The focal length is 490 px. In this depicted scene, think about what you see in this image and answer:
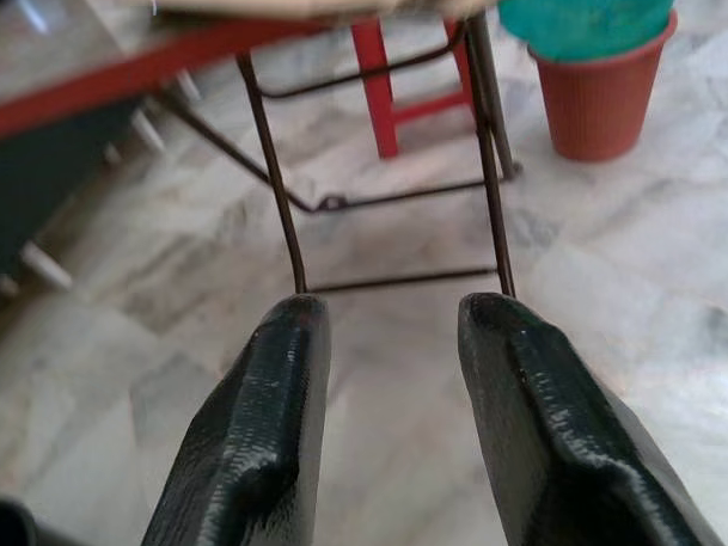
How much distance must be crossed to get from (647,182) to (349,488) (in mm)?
857

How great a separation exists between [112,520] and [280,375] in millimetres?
1042

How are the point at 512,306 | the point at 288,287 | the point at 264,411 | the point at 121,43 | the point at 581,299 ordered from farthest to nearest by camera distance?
1. the point at 288,287
2. the point at 581,299
3. the point at 121,43
4. the point at 512,306
5. the point at 264,411

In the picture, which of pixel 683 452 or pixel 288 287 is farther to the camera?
pixel 288 287

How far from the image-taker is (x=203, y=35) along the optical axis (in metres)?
0.240

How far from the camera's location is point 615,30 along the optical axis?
2.884 feet

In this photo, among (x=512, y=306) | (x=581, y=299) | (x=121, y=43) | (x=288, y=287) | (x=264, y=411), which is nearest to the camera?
(x=264, y=411)

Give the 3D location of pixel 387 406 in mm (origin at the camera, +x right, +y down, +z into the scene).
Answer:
(43, 244, 886)

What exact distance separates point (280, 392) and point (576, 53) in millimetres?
1038

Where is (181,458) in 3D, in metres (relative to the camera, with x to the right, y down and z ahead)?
(-0.023, 0.023, 0.060)

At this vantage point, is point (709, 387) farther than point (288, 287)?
No

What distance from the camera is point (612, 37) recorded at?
88.5cm

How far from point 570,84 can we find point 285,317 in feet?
3.422

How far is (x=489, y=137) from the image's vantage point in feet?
2.445

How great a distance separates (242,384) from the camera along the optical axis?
0.064 metres

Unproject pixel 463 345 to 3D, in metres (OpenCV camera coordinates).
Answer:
(0.021, 0.015, 0.102)

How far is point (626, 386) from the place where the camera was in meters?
0.781

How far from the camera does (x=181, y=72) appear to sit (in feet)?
0.851

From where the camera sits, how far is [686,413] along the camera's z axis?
729mm

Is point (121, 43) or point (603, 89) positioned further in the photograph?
point (603, 89)

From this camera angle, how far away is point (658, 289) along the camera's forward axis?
34.08 inches

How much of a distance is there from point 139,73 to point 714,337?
89.1 centimetres
